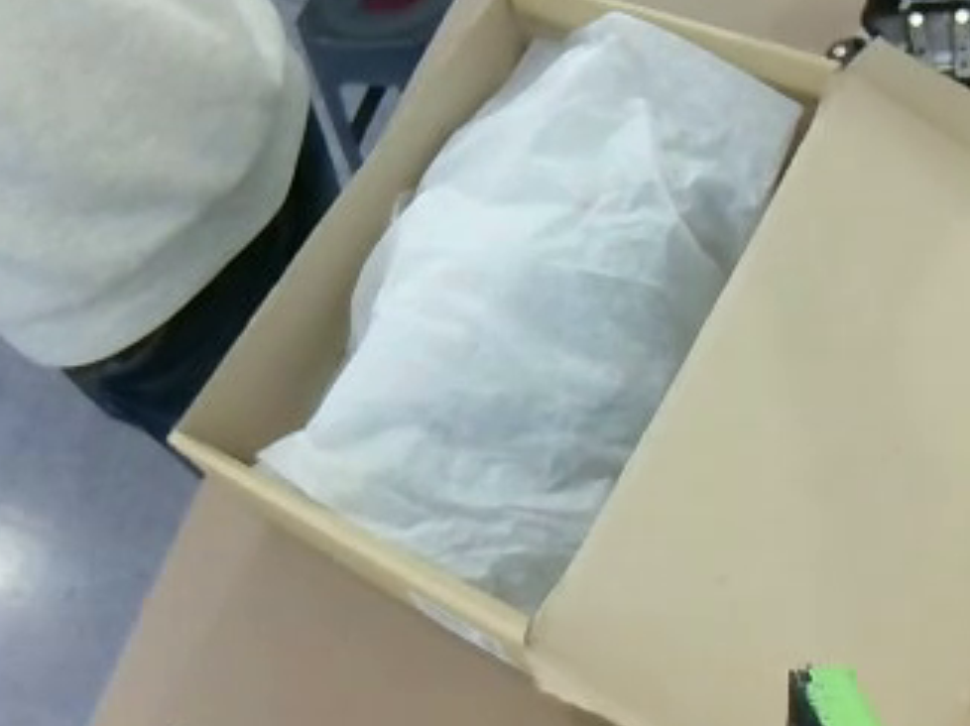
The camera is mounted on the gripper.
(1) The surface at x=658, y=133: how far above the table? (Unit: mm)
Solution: 116
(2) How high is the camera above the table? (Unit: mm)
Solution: 547
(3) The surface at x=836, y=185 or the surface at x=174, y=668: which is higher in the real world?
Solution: surface at x=836, y=185
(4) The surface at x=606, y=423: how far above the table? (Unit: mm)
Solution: 79
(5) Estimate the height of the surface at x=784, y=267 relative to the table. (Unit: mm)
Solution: 107
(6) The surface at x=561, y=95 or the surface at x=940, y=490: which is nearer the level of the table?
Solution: surface at x=940, y=490
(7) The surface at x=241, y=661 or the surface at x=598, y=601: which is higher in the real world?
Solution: surface at x=598, y=601
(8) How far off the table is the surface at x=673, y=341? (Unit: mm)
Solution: 71
